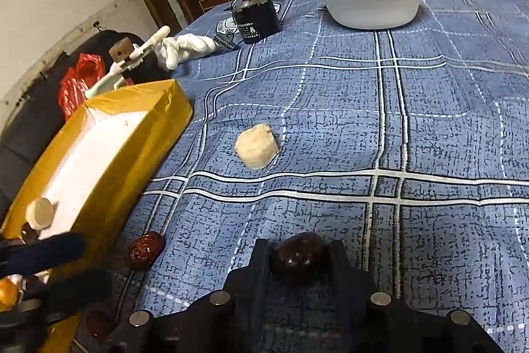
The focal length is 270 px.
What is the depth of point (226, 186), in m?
0.172
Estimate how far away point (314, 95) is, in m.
0.209
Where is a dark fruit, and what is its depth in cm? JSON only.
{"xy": [301, 257], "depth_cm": 11.2}
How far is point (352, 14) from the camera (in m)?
0.254
